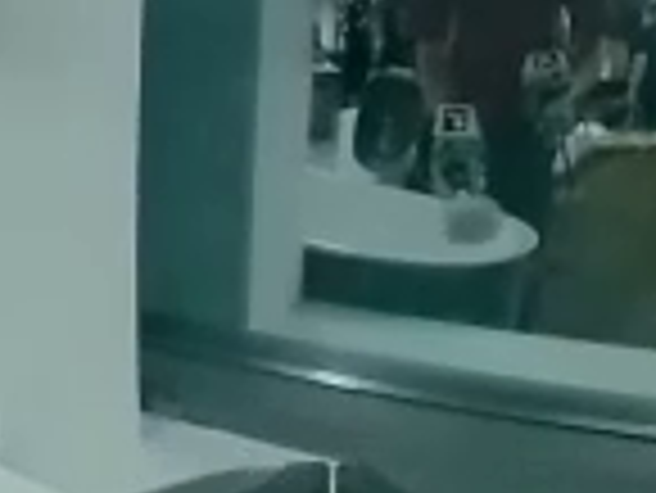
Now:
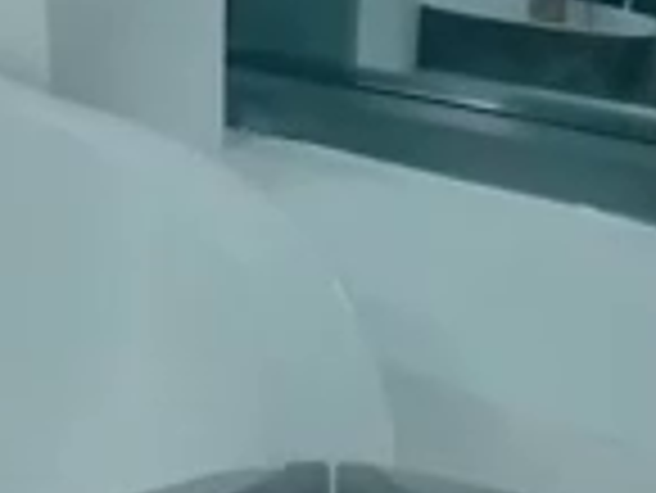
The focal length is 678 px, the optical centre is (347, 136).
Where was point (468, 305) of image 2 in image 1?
out of view
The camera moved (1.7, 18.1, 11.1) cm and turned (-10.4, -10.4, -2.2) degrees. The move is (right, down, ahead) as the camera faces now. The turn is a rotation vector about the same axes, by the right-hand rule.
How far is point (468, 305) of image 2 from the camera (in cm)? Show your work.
In image 1: out of view, so can't triangulate
Estimated depth ~ 42.1 cm
